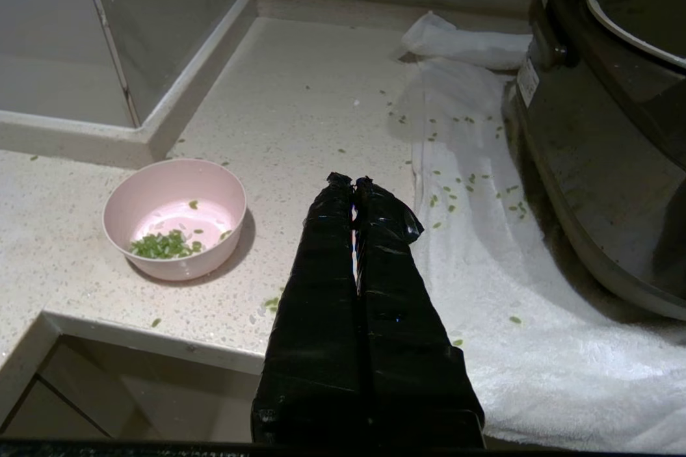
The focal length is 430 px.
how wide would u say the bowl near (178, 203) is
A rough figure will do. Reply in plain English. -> The estimated width of the bowl near (178, 203) is 12cm.
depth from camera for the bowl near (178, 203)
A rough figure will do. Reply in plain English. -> From where the picture was taken, the bowl near (178, 203) is about 41cm away.
